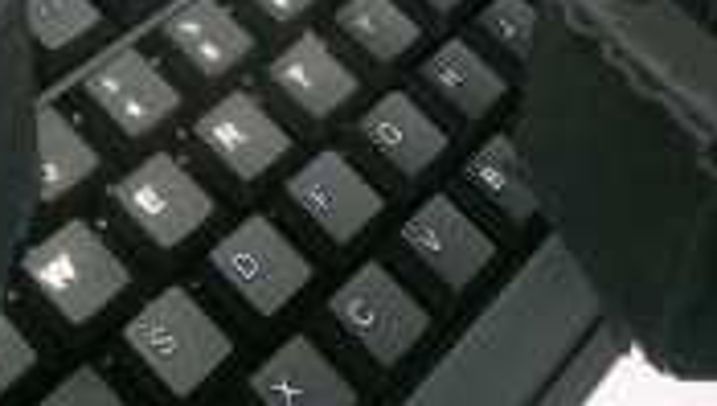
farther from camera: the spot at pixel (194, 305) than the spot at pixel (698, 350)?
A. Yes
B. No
A
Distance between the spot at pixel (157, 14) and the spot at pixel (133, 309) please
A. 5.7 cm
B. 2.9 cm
A
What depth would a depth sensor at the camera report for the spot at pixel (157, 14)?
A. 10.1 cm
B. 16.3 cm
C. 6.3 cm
B
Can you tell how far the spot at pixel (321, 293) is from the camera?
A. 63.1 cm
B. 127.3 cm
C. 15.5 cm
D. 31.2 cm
C
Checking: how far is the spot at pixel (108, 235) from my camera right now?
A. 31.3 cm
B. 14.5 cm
B
